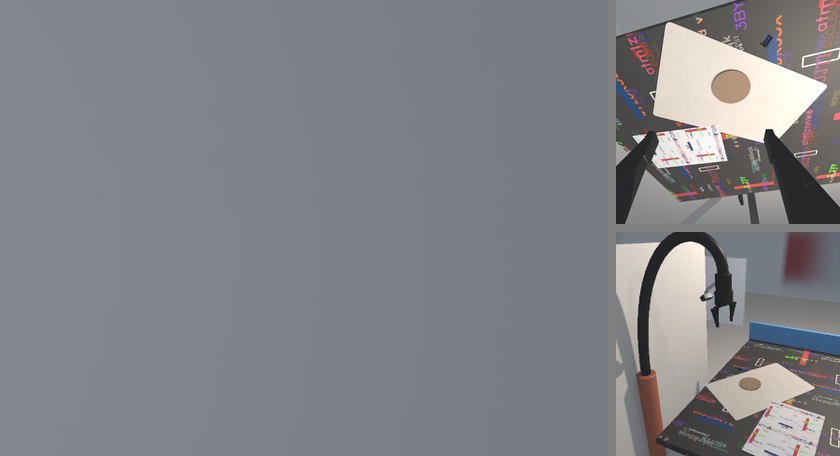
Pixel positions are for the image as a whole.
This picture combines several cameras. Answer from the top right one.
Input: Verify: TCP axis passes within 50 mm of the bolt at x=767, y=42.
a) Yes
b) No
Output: b)
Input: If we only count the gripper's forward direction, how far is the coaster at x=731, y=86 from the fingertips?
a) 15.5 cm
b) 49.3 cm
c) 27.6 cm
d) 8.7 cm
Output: c)
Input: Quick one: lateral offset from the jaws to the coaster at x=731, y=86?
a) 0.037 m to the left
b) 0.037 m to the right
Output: b)
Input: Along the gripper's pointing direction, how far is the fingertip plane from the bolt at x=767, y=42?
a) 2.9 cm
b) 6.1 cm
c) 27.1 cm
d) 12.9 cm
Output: c)
